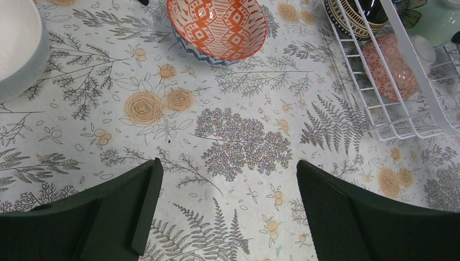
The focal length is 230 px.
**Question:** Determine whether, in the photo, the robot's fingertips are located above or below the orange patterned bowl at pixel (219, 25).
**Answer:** The robot's fingertips appear below the orange patterned bowl at pixel (219, 25) in the photo.

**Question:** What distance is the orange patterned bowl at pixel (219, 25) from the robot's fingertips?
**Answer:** It's 22.9 cm.

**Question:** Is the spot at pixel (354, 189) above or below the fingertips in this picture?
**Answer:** In the picture, the spot at pixel (354, 189) is below the fingertips.

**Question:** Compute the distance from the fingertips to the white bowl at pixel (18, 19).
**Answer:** Approximately 21.8 cm.

